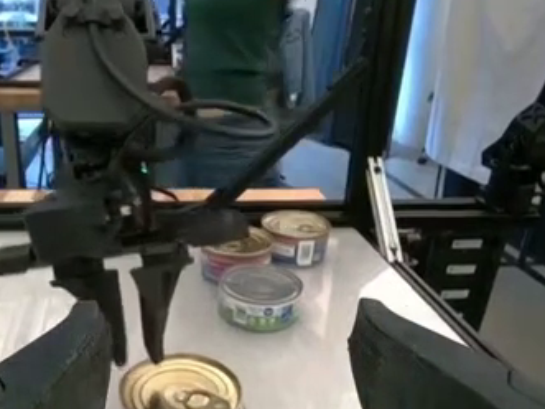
range to the spot at pixel (542, 305) (centimetres): 247.1
the spot at pixel (76, 20) distance to camera (centimetres): 27.9
the spot at pixel (422, 215) z-depth (centimetres): 83.4
the spot at pixel (440, 383) camera depth (centimetres): 7.8
range to the spot at pixel (84, 272) (centimetres): 34.3
Euclidean the spot at pixel (478, 53)–the spot at pixel (76, 20) (centimetres): 314.0
sensor-to-spot at pixel (259, 258) distance (centimetres): 59.7
the spot at pixel (422, 215) distance from the spot at pixel (259, 258) (centimetres): 33.4
